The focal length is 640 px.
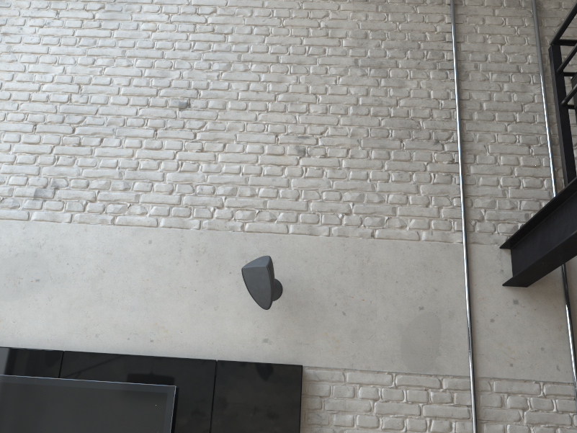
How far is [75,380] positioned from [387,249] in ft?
6.38

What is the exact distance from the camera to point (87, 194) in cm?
404

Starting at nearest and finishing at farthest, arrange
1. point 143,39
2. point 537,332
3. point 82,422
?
point 82,422, point 537,332, point 143,39

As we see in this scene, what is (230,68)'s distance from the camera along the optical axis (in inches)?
171

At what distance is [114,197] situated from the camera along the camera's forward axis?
13.2 feet

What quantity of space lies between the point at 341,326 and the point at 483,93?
185cm

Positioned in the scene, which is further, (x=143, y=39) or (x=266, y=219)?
(x=143, y=39)

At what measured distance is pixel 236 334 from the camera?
3.75 metres

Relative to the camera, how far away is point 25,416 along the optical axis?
3449 mm

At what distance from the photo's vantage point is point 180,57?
437 cm

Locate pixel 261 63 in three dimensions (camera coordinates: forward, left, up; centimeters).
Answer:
(436, 18, 106)

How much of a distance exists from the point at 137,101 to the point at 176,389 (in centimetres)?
191

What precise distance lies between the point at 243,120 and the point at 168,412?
74.0 inches

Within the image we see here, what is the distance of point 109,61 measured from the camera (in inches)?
172

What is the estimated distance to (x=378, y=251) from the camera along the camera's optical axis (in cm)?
391

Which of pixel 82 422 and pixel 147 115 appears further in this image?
pixel 147 115

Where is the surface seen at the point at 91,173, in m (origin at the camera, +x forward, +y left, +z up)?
(4.08, 1.28, 0.27)

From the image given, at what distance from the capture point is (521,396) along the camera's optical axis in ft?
12.0

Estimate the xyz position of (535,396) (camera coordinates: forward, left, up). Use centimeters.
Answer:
(365, -138, -100)

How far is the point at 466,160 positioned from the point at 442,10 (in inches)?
46.0

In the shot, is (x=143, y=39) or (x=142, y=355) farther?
(x=143, y=39)

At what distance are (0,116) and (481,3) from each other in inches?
135

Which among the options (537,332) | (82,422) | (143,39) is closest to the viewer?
(82,422)
